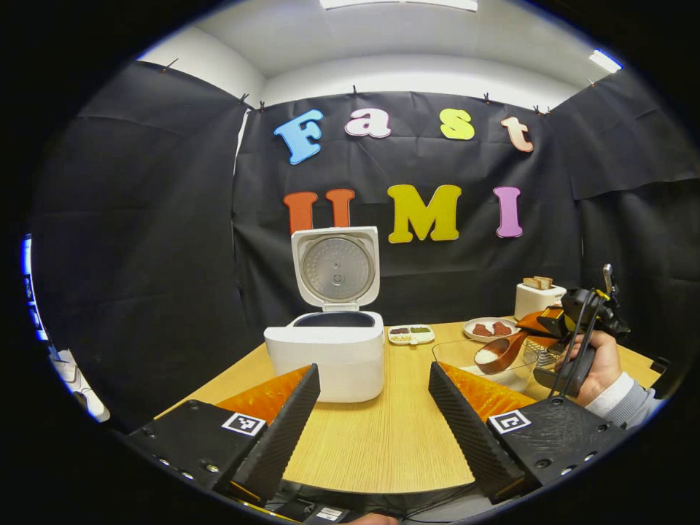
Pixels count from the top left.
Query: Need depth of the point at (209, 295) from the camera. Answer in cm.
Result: 81.8 cm
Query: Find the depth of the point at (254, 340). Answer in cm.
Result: 100.7 cm
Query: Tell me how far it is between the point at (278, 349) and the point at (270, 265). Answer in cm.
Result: 69.2 cm
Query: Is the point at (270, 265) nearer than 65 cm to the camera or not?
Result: no
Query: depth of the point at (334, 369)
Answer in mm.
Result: 342 mm
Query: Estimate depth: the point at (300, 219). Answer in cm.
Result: 97.0 cm
